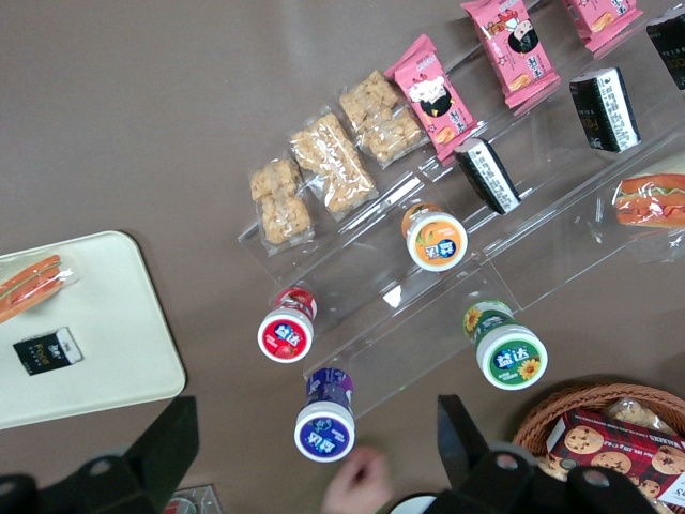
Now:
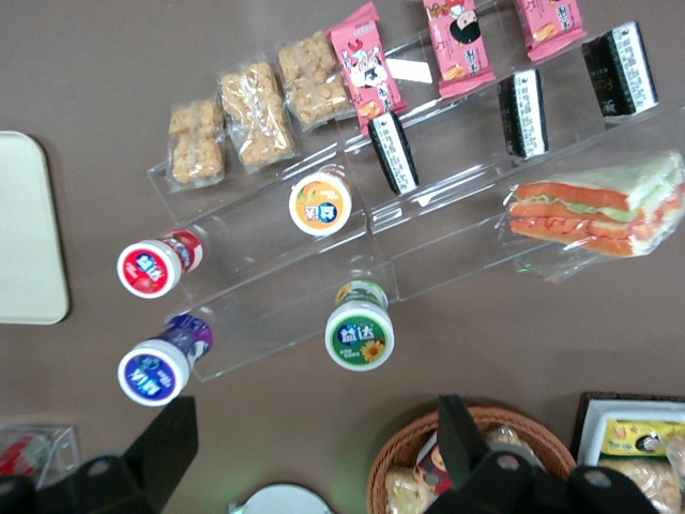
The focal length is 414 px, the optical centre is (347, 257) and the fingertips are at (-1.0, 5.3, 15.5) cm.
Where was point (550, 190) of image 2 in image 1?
[663, 181]
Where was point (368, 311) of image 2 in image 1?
[519, 334]
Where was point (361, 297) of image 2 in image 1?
[502, 321]
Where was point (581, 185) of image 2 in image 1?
out of view
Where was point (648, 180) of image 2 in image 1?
out of view
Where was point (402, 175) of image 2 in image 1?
[504, 195]
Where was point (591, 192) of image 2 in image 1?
out of view
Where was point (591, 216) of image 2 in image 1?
out of view
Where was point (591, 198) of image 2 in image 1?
out of view
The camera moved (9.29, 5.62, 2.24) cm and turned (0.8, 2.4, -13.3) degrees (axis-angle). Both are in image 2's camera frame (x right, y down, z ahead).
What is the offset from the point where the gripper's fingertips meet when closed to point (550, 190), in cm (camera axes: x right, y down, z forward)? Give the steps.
Same point in image 1: (663, 181)
Lens distortion: small
Corrected for the turn = (663, 181) rotated by (-0.8, -2.4, 13.3) degrees = (644, 259)
Disparity in x = 644 - 550 = 94 px
Pixels from centre = 644 - 347 = 297 px
Depth = (focal length × move right - pixels from centre × move ahead) / disparity = (414 × 9.29 - 297 × 2.24) / 94 = (3846.06 - 665.28) / 94 = 3180.78 / 94 = 33.8 cm
Right of the camera ≈ 16.8 cm
Down from the camera ≈ -5.6 cm
Offset = (right, down, depth) - fingertips = (16.8, -5.6, 33.8) - (-1.0, 5.3, 15.5) = (17.8, -10.9, 18.3) cm
Would closing now pinch that exact spot? no
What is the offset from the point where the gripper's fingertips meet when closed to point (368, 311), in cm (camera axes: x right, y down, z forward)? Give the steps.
Same point in image 1: (519, 334)
Lens distortion: small
Corrected for the turn = (519, 334) rotated by (-0.8, -2.4, 13.3) degrees = (477, 374)
Disparity in x = 477 - 368 = 109 px
Pixels from centre = 477 - 347 = 130 px
Depth = (focal length × move right - pixels from centre × move ahead) / disparity = (414 × 9.29 - 130 × 2.24) / 109 = (3846.06 - 291.2) / 109 = 3554.86 / 109 = 32.6 cm
Right of the camera = (x - centre x) × depth / focal length = (368 - 347) × 32.6 / 414 = 1.7 cm
Down from the camera = (y - centre y) × depth / focal length = (311 - 257) × 32.6 / 414 = 4.3 cm
Offset = (right, down, depth) - fingertips = (1.7, 4.3, 32.6) - (-1.0, 5.3, 15.5) = (2.7, -1.0, 17.1) cm
Would closing now pinch that exact spot? no
